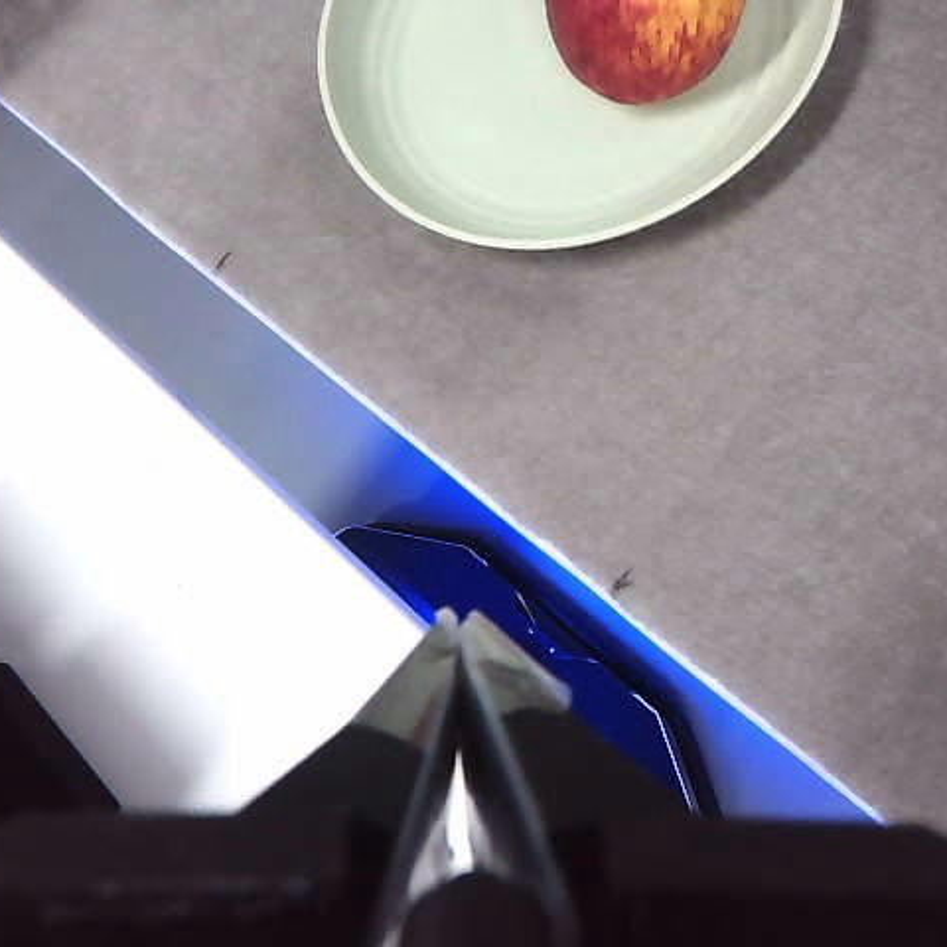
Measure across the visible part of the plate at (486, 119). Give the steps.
Real size ≈ 17.3 cm
Edges: (330, 125), (784, 125)
Size in pixels = 784 - 330 = 454 px
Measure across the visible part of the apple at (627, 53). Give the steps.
Real size ≈ 5.8 cm
Edges: (559, 53), (727, 53)
Size in pixels = 727 - 559 = 168 px
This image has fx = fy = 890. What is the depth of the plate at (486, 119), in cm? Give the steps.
Distance from the camera = focal length × real size / size in pixels = 890 × 17.3 / 454 = 33.9 cm
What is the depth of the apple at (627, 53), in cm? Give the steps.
Distance from the camera = focal length × real size / size in pixels = 890 × 5.8 / 168 = 30.7 cm
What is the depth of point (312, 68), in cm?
39.7
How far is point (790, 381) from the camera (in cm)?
31.0
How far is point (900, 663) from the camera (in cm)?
28.2
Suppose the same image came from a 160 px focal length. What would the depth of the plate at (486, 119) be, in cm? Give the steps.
Distance from the camera = focal length × real size / size in pixels = 160 × 17.3 / 454 = 6.1 cm
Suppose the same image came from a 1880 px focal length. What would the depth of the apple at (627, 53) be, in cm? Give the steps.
Distance from the camera = focal length × real size / size in pixels = 1880 × 5.8 / 168 = 64.9 cm
